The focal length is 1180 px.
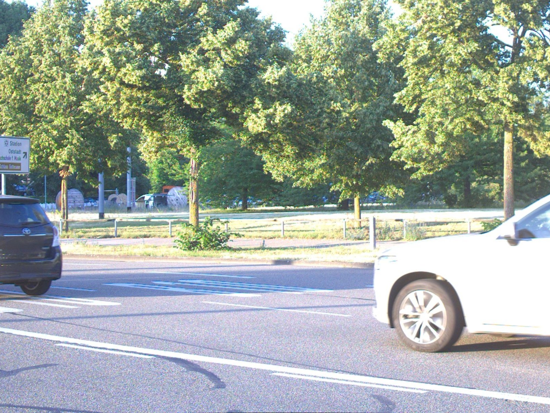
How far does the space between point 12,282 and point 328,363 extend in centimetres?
740

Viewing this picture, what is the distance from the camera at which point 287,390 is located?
9.45 meters

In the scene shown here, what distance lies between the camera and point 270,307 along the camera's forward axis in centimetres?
1673

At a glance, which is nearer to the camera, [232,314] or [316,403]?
[316,403]

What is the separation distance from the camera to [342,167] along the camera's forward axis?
38.5m

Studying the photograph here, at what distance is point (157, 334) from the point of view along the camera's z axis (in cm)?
1316

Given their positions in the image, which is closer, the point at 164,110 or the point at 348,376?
the point at 348,376

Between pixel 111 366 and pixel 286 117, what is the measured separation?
21641 mm

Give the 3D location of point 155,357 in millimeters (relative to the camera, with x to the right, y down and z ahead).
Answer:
(-1146, 1434, 11269)

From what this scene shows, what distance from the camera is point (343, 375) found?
10269 millimetres

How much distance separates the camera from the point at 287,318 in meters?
15.1

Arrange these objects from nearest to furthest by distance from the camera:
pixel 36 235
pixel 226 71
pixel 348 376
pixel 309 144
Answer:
pixel 348 376, pixel 36 235, pixel 226 71, pixel 309 144

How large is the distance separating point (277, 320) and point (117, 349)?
3320 millimetres

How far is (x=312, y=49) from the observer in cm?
3927

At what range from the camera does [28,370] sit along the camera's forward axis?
34.2 ft

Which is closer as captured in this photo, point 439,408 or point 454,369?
point 439,408

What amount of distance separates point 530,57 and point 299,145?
928 cm

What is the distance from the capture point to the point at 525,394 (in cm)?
938

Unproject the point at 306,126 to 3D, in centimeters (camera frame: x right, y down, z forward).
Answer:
(92, -233, 3460)

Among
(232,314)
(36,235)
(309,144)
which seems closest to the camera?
(232,314)

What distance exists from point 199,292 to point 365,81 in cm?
2006

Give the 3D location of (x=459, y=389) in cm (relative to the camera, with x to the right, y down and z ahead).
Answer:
(151, 148, 960)

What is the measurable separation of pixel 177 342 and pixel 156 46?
824 inches
